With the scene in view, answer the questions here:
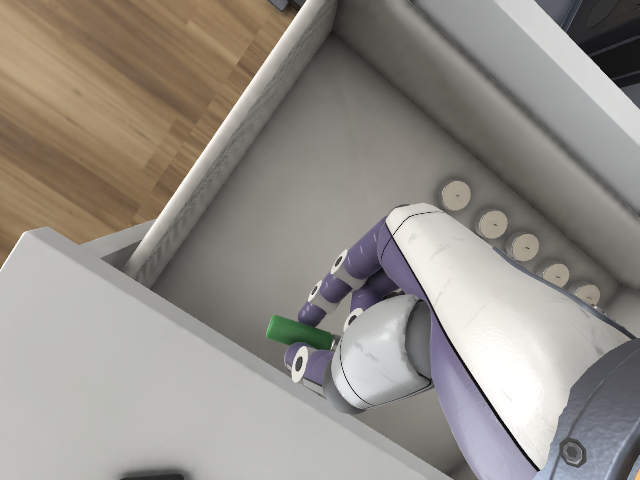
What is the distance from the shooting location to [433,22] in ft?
0.885

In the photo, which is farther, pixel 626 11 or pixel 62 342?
pixel 626 11

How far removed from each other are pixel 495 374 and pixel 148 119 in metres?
1.019

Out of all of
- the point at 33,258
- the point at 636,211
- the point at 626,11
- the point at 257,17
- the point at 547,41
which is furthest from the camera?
the point at 257,17

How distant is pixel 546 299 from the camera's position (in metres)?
0.076

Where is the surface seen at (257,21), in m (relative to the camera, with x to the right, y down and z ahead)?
(-0.160, -0.560, 0.868)

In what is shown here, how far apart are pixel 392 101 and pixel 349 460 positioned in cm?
36.5

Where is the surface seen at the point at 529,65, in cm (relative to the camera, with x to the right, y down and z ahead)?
(14.9, -12.4, 24.1)

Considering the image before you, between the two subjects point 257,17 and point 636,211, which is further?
point 257,17

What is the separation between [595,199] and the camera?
321 millimetres

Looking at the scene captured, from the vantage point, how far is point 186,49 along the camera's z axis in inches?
34.19

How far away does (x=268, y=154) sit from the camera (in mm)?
403

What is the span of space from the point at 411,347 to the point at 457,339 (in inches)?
0.69

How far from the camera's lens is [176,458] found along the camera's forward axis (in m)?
0.225

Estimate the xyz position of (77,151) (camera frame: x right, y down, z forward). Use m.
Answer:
(-0.642, -0.234, 0.897)

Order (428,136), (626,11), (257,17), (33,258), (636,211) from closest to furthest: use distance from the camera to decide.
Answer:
1. (33,258)
2. (636,211)
3. (428,136)
4. (626,11)
5. (257,17)

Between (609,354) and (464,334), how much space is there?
25 millimetres

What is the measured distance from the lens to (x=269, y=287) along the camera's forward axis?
0.436m

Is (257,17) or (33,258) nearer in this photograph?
(33,258)

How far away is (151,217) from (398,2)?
34.33 inches

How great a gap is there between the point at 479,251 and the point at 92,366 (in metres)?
0.229

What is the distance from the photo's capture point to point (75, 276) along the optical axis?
0.197 m

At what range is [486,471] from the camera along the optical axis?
2.77 inches
